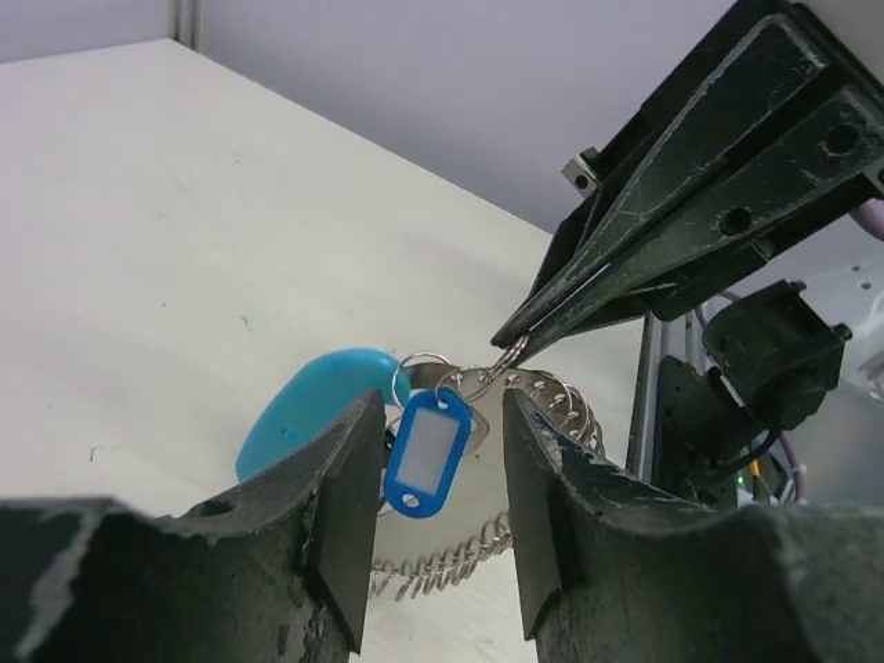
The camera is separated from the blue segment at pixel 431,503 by 17 cm.
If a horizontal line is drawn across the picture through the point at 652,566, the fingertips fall above it.
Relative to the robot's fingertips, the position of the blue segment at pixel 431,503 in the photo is lower.
